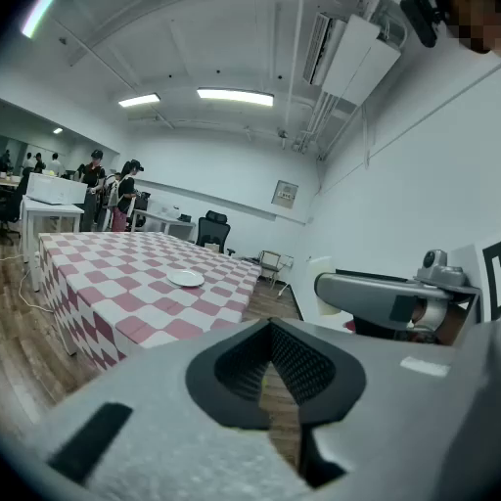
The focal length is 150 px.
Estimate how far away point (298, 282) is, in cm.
258.6
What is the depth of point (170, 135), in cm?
299.4
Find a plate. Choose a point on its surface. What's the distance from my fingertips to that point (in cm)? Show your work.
Where the fingertips would meet: pixel (274, 316), depth: about 11.0 cm
Plate: pixel (185, 278), depth: about 56.0 cm
Ahead = object depth - fingertip depth = 56.0 - 11.0 = 45.0 cm
Right of the fingertips: about -33.3 cm
Down from the fingertips: about 6.9 cm
Total distance = sqrt(ahead^2 + right^2 + down^2) = sqrt(45.0^2 + (-33.3)^2 + 6.9^2) = 56.4 cm
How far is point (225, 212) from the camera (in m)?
3.245
